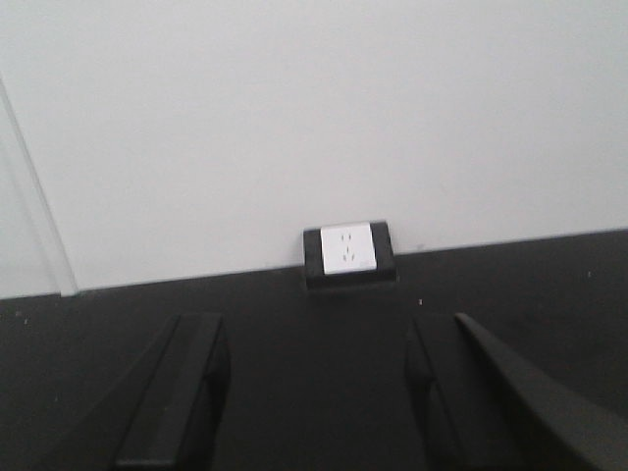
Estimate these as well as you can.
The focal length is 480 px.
The camera is separated from the point at 562,23 by 27.9 inches.
In camera coordinates, the point at 119,328 has a depth of 29.7 inches.
The depth of the point at 577,56 is 28.6 inches.
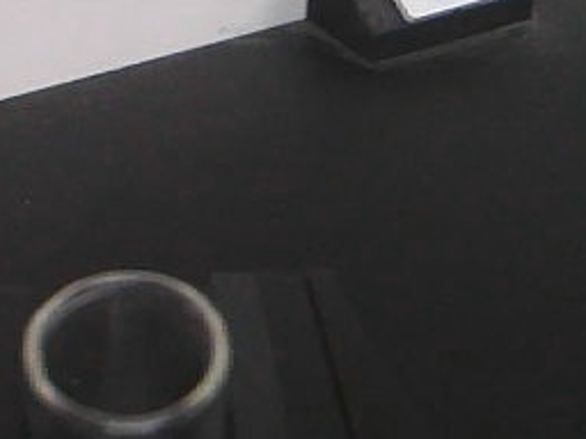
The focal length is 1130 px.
The camera is separated from the point at 67,53 by 31.1 inches.
In camera coordinates, the point at 317,312 has a depth of 4.5 inches.
The depth of the point at 399,117 is 30.3 inches.
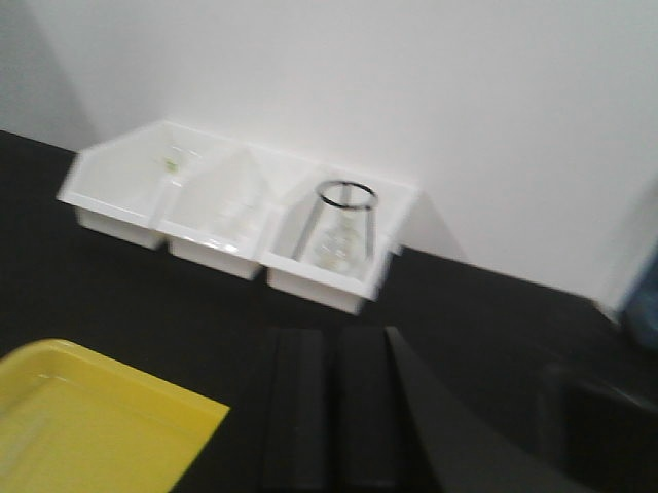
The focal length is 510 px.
The camera is separated from the point at 612,444 by 21.5 inches.
In camera coordinates, the point at 345,286 has a depth of 24.7 inches.
The depth of the point at 574,469 is 20.3 inches.
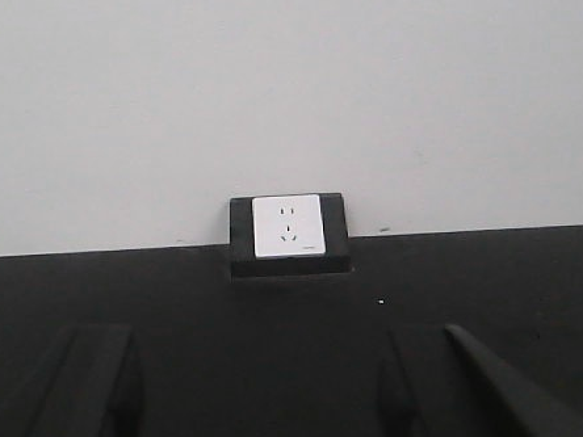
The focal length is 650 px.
The camera is separated from the point at 124,354 by 4.1 inches.
In camera coordinates, the point at 351,327 has a depth of 27.2 inches.
The depth of the point at 554,231 is 33.9 inches.
